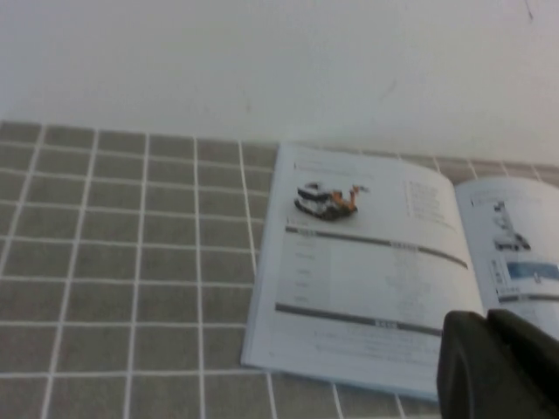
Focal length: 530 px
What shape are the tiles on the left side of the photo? Rectangular, roughly square
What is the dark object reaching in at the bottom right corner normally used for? Gripping and picking things up
The surface at (453, 232) vs the surface at (342, 307): is the first one nearer the camera? No
Can you tell me whether the surface at (93, 297) or the book at (376, 263) is closer to the camera? Answer in a sentence. Comparing how far the surface at (93, 297) and the book at (376, 263) are from the camera, the nearer is the surface at (93, 297).
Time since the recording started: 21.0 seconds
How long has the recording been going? 21.0 seconds
Given the surface at (493, 401) and the surface at (283, 297), return the one farther from the camera. Answer in a sentence. Between the surface at (493, 401) and the surface at (283, 297), the more distant from the lens is the surface at (283, 297).
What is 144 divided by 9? 16
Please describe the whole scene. A dark grey surface is divided into a grid by pale lines, with a plain pale area behind it. Two light, page-like sheets with dark bands and small pictures lie on the right side. Part of a black gripper shows in the bottom right corner.
The surface at (144, 296) is less than 1 metre from camera, true? Yes
